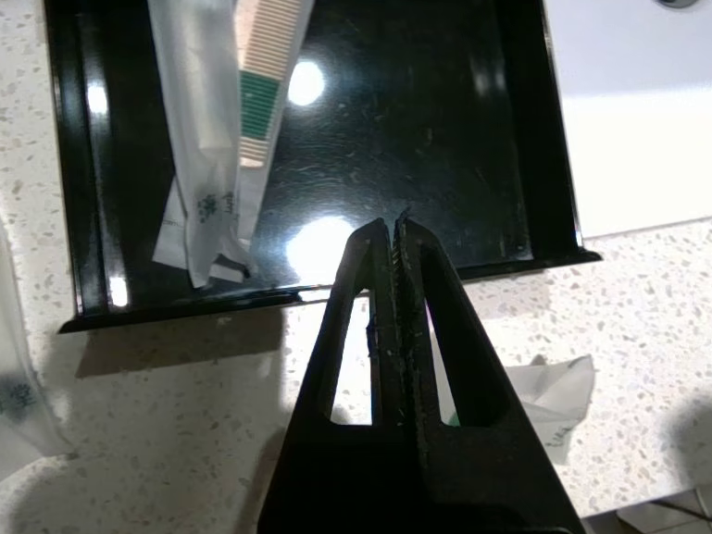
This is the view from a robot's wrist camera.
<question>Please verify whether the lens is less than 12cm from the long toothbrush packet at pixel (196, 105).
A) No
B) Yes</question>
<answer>A)</answer>
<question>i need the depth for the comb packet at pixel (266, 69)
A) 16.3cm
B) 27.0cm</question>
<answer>B)</answer>
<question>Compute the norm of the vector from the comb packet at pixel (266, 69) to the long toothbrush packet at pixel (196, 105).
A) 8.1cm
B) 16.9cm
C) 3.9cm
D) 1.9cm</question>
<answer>C)</answer>
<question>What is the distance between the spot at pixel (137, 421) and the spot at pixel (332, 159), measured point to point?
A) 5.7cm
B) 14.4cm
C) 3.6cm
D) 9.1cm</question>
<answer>B)</answer>
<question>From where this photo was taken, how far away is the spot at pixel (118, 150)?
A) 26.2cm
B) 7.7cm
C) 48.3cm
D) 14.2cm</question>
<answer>A)</answer>
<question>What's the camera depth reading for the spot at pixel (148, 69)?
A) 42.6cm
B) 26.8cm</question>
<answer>B)</answer>
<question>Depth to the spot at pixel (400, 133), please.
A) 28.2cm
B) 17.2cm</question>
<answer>A)</answer>
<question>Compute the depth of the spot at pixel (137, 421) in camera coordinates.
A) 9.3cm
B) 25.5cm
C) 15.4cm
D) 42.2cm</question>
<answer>B)</answer>
